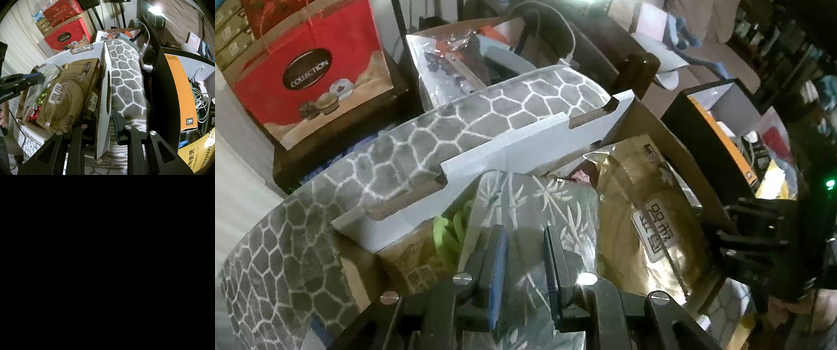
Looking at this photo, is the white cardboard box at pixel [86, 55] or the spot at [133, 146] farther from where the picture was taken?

The white cardboard box at pixel [86, 55]

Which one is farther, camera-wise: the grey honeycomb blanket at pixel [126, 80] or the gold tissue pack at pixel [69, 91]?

The grey honeycomb blanket

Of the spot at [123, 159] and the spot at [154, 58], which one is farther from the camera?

The spot at [154, 58]

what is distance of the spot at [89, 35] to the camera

54.9 cm

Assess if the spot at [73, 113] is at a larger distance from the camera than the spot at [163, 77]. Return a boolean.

False

